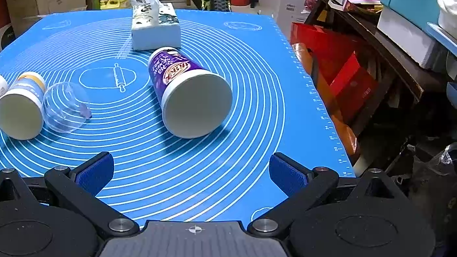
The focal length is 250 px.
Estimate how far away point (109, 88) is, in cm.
34.9
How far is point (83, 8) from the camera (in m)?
1.231
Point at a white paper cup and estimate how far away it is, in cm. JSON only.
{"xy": [19, 111], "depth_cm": 23.8}
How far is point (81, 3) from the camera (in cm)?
120.3
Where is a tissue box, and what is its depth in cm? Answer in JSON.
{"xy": [149, 36], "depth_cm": 42.4}
